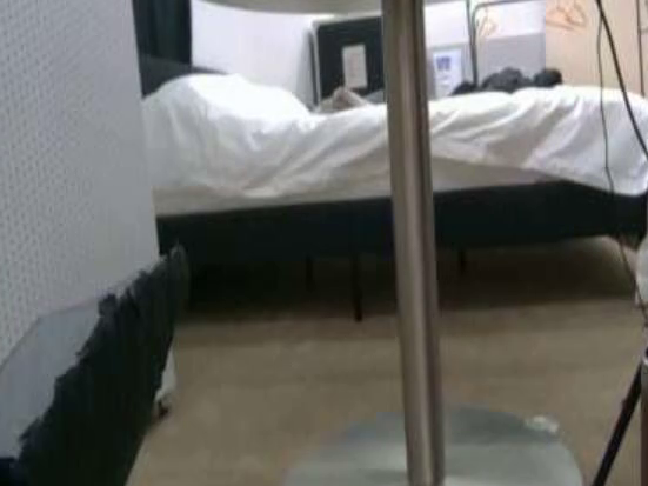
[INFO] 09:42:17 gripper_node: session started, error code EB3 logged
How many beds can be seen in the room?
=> There is one bed in the room.
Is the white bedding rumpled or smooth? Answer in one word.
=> Rumpled
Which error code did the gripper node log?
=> The gripper node logged error code EB3.
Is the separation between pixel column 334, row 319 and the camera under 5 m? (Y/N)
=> Y
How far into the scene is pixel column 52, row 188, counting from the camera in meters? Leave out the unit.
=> 1.12
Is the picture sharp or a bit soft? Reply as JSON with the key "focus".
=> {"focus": "a bit soft"}
